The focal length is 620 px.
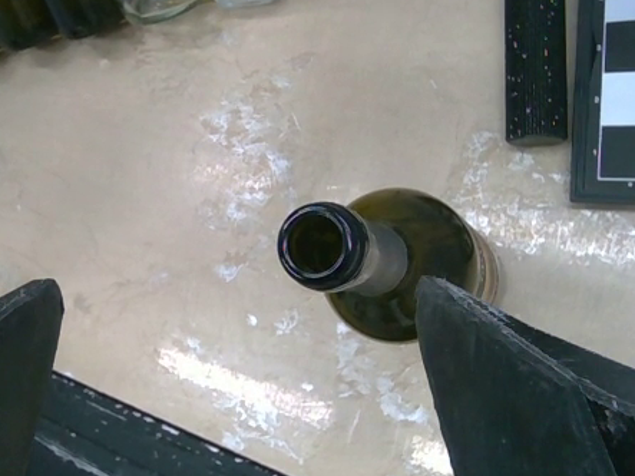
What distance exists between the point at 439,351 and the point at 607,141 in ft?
1.13

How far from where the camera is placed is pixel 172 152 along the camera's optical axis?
56.5 cm

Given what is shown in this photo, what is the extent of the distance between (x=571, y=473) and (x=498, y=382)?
2.3cm

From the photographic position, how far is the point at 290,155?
0.52 meters

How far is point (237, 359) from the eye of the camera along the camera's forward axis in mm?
521

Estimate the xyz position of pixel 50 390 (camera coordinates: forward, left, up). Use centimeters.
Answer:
(57.8, 25.8, -14.8)

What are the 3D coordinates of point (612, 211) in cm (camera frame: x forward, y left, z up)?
(44.1, -19.5, 1.8)

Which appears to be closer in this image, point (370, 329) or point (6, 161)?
point (370, 329)

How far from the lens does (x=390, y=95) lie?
0.50m

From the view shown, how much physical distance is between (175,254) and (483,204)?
0.865 feet

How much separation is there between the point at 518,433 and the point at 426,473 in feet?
1.28

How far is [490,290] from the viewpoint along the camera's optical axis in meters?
0.41

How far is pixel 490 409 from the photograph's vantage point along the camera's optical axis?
11.0 centimetres

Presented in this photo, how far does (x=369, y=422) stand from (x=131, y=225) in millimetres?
276

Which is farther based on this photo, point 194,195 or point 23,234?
point 23,234

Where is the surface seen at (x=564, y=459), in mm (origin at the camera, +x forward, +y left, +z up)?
(87, -32, -29)

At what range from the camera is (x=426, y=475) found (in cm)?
46.3

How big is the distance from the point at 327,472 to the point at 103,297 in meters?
0.26

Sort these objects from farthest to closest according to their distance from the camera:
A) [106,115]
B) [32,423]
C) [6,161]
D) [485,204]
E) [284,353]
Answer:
[6,161] > [106,115] > [284,353] > [485,204] > [32,423]

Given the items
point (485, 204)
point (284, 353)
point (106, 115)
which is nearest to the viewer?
point (485, 204)

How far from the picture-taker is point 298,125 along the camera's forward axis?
524 mm

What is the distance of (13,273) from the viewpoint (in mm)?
615

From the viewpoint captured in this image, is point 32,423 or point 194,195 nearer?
point 32,423
